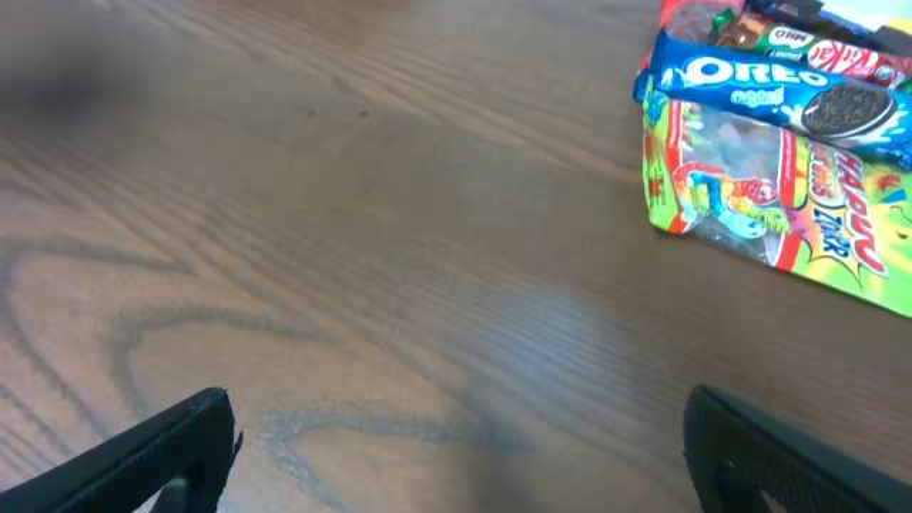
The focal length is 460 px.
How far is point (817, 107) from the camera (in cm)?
30.3
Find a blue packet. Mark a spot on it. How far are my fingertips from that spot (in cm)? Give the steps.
Where the fingertips would meet: pixel (450, 424), depth ~ 9.5 cm
Blue packet: pixel (828, 106), depth ~ 30.1 cm
Forward = object depth - fingertip depth = 30.1 - 9.5 = 20.6 cm
Right of the fingertips ~ 24.8 cm
Down from the fingertips ~ -13.2 cm
Distance = sqrt(forward**2 + right**2 + down**2) = sqrt(20.6**2 + 24.8**2 + (-13.2)**2) = 34.8 cm
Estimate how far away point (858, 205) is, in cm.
27.5
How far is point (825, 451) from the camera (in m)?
0.066
